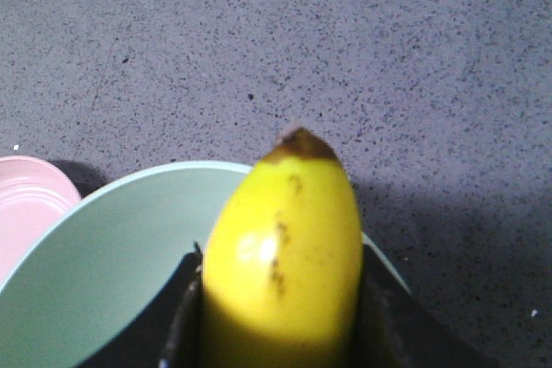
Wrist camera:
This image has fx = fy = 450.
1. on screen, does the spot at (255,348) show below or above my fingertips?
below
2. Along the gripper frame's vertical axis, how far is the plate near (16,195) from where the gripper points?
7.8 centimeters down
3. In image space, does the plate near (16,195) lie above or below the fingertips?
above
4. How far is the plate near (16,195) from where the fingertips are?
about 29.9 centimeters
